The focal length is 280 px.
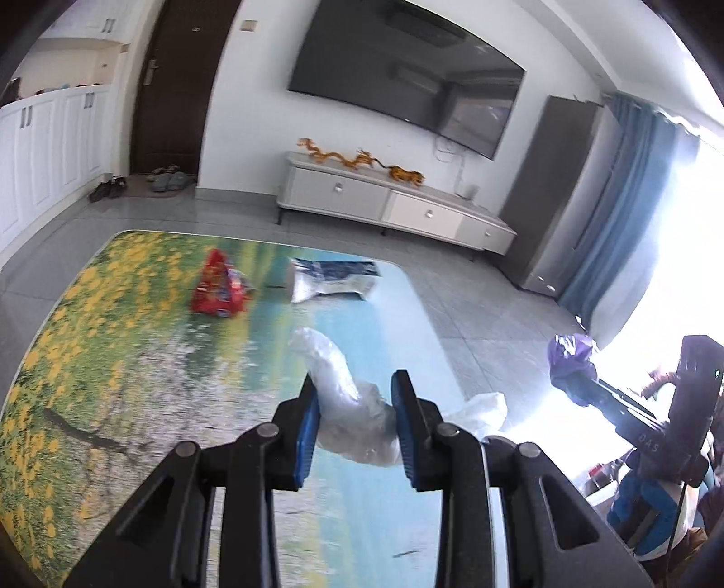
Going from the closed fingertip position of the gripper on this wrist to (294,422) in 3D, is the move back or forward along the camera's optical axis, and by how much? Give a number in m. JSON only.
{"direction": "back", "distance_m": 0.048}

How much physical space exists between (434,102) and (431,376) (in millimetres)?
1851

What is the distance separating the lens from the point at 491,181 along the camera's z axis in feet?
6.412

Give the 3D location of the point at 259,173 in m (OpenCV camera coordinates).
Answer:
(-0.645, -0.864, 1.603)

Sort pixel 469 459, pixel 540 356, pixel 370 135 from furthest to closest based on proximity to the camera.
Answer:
pixel 370 135 > pixel 540 356 > pixel 469 459

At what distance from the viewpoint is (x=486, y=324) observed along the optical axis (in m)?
1.406

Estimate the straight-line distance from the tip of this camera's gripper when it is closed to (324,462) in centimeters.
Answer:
14.0

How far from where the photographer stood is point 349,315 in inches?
15.26

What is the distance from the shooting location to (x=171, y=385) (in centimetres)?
22.2

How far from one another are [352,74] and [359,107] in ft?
0.779

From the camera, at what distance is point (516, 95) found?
1396 mm

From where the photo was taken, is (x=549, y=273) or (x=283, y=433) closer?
(x=283, y=433)

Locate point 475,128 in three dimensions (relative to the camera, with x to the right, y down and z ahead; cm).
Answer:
(85.4, -128.1, 158.6)

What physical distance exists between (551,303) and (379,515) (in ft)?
8.367

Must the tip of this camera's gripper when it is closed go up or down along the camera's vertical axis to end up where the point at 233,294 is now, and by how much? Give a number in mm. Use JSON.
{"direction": "up", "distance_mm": 47}

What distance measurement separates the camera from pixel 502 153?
1797 millimetres

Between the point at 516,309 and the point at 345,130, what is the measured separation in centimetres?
164.1

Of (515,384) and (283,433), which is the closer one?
(283,433)

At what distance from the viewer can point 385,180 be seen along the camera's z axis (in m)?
1.565

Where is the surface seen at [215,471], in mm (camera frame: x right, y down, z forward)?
(-41, 48, 61)

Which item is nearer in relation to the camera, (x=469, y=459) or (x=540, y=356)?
(x=469, y=459)

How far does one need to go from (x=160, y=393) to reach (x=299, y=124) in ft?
5.683

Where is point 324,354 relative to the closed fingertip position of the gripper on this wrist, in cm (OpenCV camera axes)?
(-1.3, -1.6, -2.7)

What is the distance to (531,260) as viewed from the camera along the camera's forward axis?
1.840m

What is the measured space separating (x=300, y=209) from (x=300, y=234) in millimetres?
153

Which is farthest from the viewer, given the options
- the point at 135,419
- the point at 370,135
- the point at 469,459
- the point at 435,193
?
the point at 435,193

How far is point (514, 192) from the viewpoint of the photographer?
199.4 centimetres
